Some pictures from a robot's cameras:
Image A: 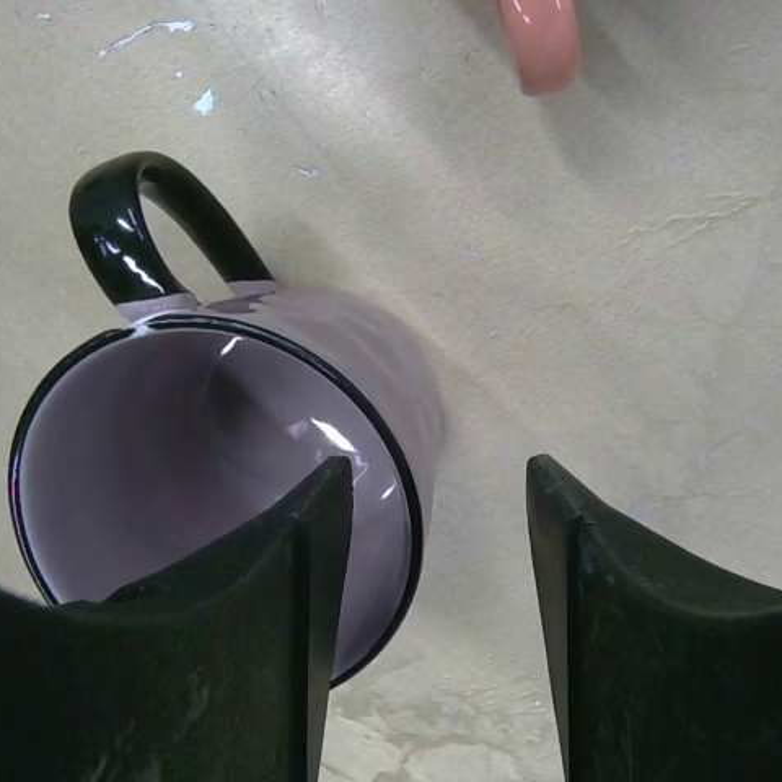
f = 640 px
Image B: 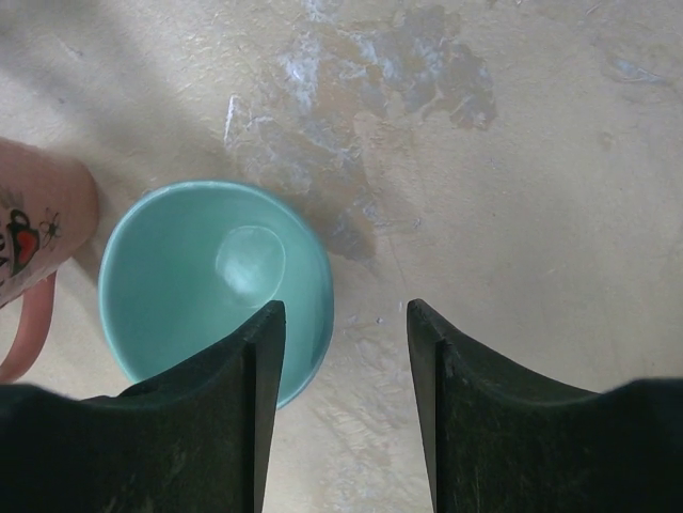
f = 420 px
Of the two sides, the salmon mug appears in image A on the right.
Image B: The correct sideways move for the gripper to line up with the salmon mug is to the left.
